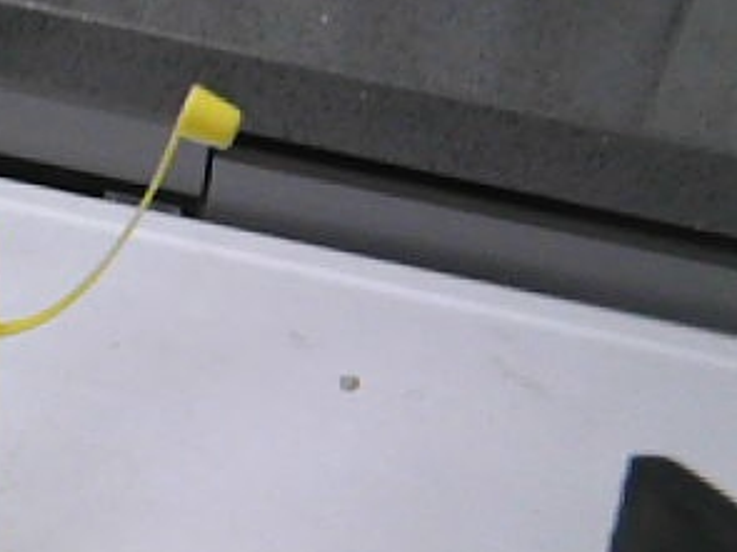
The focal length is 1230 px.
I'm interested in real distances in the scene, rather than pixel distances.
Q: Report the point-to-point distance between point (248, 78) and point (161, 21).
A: roughly 47 millimetres
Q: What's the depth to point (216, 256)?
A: roughly 566 millimetres
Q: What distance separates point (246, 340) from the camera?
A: roughly 523 millimetres
